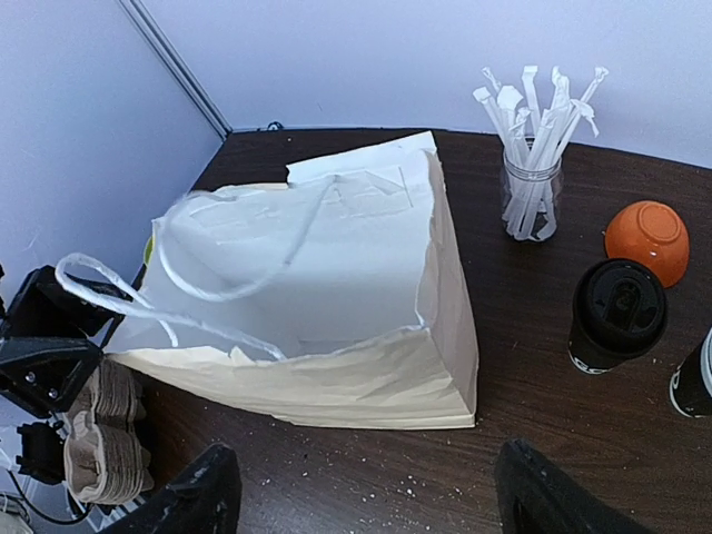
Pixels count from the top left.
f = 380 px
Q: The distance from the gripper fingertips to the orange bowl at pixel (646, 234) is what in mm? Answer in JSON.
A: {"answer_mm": 408}
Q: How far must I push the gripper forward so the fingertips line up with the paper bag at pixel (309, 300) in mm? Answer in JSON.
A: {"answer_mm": 251}
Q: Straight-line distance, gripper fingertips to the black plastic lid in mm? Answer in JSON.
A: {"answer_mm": 263}
